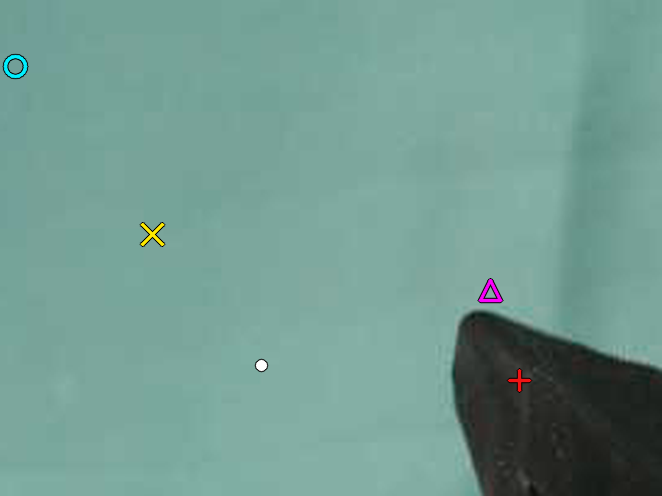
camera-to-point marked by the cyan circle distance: 36 cm.
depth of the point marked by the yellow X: 39 cm.
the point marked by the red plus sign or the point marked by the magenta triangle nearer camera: The point marked by the red plus sign.
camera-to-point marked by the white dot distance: 42 cm.
